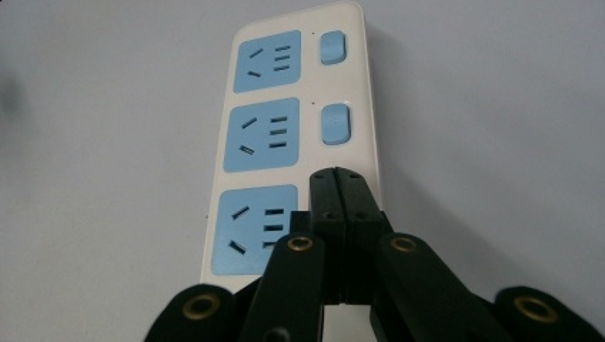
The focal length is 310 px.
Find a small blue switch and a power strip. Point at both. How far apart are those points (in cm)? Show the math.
Small blue switch: pixel (334, 111), depth: about 12.9 cm
Power strip: pixel (297, 124), depth: about 13.3 cm
Difference across the image: about 1.6 cm
Depth difference = 13.3 - 12.9 = 0.4 cm
Straight-line distance = sqrt(difference across the image^2 + depth difference^2) = sqrt(1.6^2 + 0.4^2) = 1.6 cm
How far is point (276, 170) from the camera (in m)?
0.127
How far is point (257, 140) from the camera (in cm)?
13.5
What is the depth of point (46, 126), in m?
0.239
